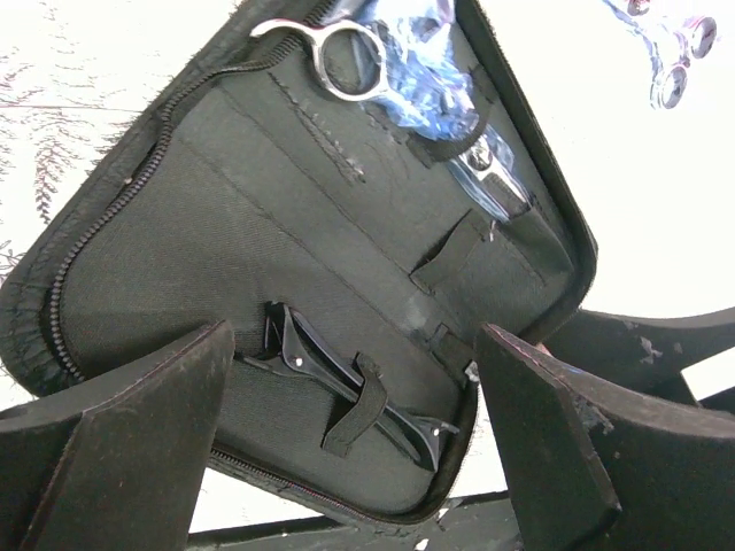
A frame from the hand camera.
Q: Suppose the frame gets spun around a half turn. Would the slim black clip at 345,385 then be to the right or left of the pouch at 230,230?
A: left
Q: From the camera's view, which side of the slim black clip at 345,385 faces away from the pouch at 230,230, left or right, so a sideways reach there won't hit the pouch at 230,230?
A: right
Q: Which of the pouch at 230,230 or the slim black clip at 345,385 sits with a smaller gap to the image's lower border?
A: the slim black clip
